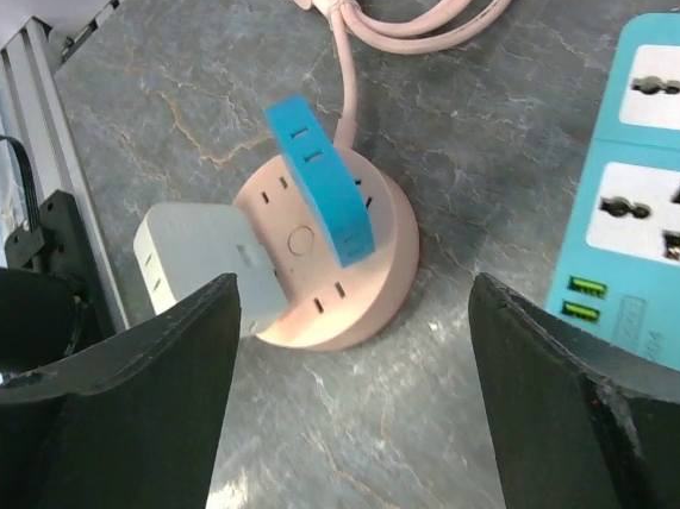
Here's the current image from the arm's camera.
To fit around the blue cube socket near (322, 175), the fingers should spread 18 mm.
The longest side of the blue cube socket near (322, 175) is approximately 70 mm.
The distance separating the teal power strip near (630, 291) and the blue cube socket near (322, 175) is roughly 116 mm.
